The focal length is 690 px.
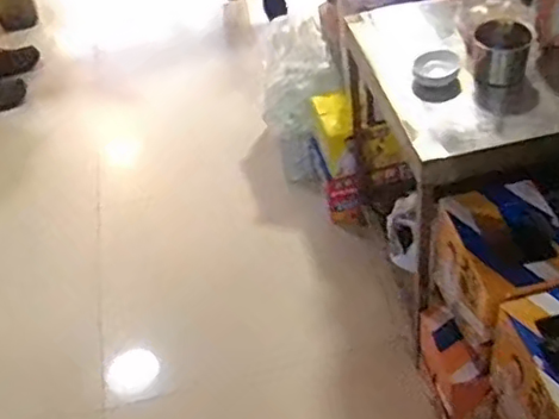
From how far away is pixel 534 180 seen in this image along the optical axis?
1.345 m

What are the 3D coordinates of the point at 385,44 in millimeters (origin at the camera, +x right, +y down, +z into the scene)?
(223, -337, 1450)

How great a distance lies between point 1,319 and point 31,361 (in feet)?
0.637

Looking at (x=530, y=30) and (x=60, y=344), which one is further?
(x=60, y=344)

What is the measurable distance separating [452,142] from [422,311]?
1.397 ft

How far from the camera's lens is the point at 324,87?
1.998 metres

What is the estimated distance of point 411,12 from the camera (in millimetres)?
1559

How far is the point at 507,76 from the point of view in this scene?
1301 millimetres

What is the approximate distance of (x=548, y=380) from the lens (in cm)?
105.4

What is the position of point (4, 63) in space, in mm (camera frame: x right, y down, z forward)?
(-963, -504, 2585)

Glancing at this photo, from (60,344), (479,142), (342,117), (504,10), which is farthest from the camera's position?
(60,344)

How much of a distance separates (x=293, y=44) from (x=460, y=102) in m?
0.854

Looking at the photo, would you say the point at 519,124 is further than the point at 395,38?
No

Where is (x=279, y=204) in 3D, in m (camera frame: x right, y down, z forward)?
(0.005, -0.014, 2.336)

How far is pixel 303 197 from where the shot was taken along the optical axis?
7.482 ft

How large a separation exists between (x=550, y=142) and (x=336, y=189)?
0.759 metres

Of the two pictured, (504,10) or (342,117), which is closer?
(504,10)

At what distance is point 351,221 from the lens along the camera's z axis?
198.3 cm

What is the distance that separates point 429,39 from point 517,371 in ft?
2.354

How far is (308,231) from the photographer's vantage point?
233.7 cm

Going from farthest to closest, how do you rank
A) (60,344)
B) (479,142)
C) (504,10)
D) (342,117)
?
(60,344)
(342,117)
(504,10)
(479,142)

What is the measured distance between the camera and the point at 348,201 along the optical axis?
195.2cm

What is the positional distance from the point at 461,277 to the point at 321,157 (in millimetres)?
820
